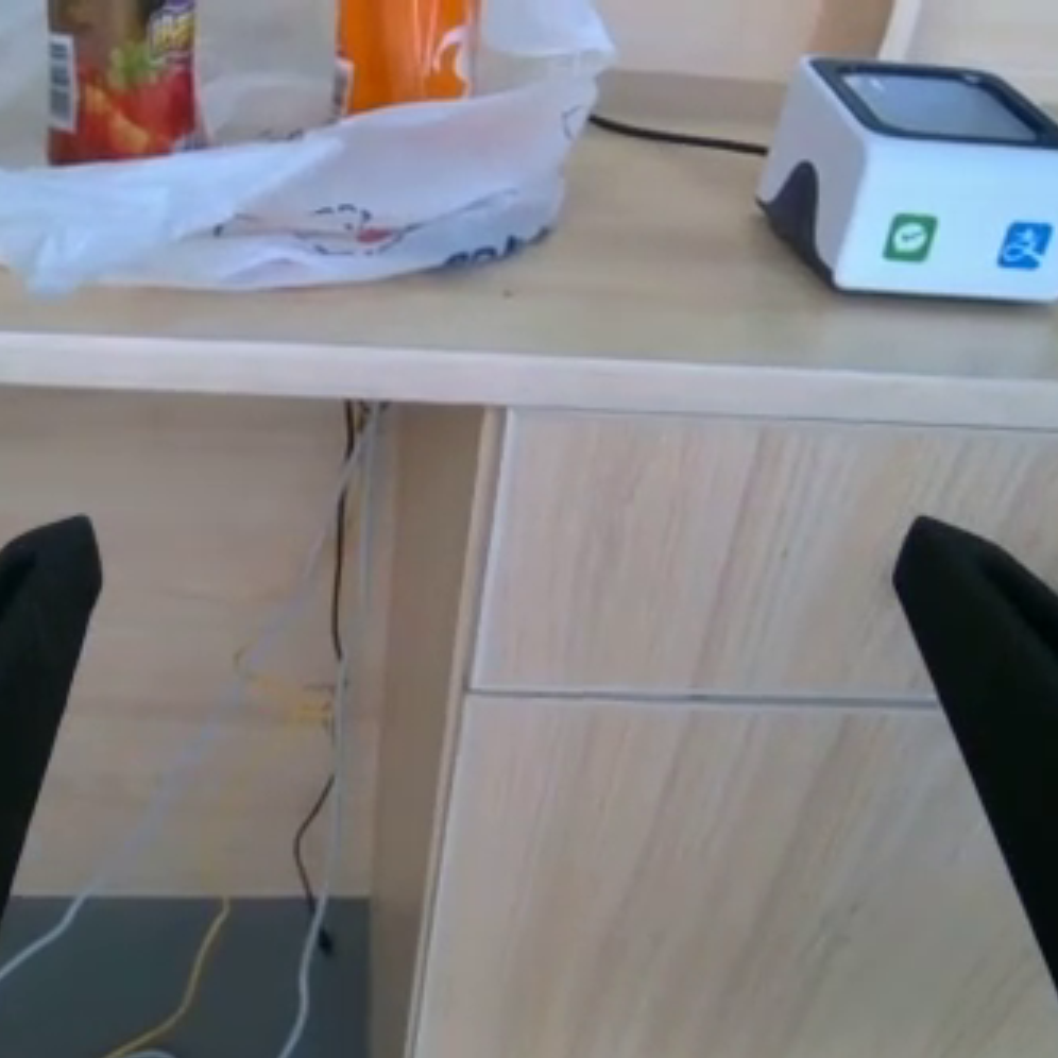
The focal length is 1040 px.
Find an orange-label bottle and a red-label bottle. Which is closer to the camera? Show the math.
Orange-label bottle: pixel (406, 49), depth ≈ 41.8 cm
Red-label bottle: pixel (119, 74), depth ≈ 37.8 cm
Comparison: 37.8 < 41.8
Closer: red-label bottle
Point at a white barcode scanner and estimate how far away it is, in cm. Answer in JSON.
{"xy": [928, 183], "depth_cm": 38.4}
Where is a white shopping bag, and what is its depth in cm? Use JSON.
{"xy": [208, 176], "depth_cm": 30.6}
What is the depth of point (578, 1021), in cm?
59.8
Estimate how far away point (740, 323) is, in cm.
38.0
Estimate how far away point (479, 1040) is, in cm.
59.8
